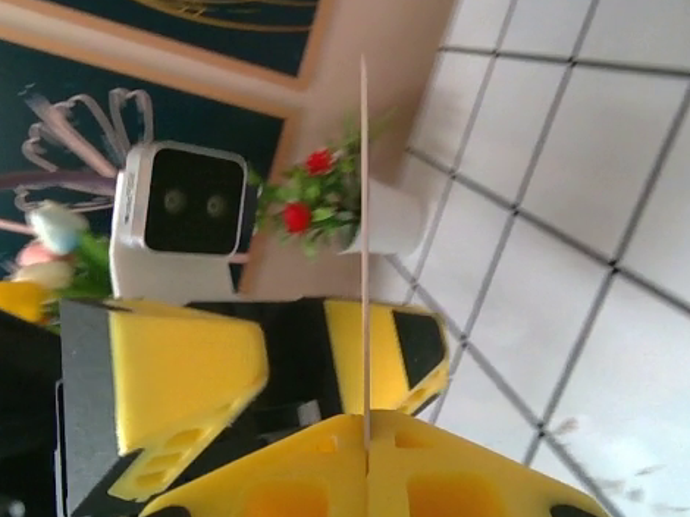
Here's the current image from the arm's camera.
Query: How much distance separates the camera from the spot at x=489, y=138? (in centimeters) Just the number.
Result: 43.1
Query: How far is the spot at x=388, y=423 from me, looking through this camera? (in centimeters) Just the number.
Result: 8.6
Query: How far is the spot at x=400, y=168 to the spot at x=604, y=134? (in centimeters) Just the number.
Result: 27.6
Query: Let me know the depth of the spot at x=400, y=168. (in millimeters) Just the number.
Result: 579
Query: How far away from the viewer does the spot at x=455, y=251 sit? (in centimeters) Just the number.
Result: 44.7
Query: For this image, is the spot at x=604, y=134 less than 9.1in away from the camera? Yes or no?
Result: No
